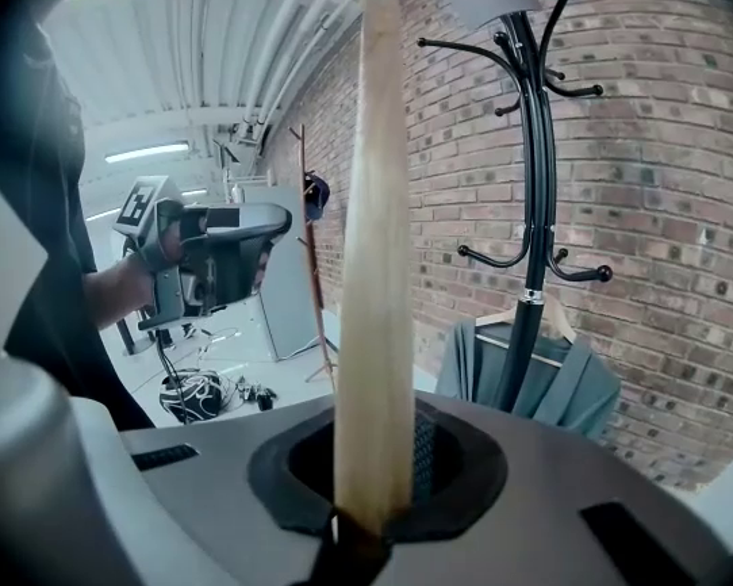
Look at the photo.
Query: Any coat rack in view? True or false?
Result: true
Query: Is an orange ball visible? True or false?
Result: false
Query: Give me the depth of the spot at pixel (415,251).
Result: 892 mm
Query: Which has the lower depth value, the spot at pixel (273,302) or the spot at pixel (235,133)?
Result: the spot at pixel (273,302)
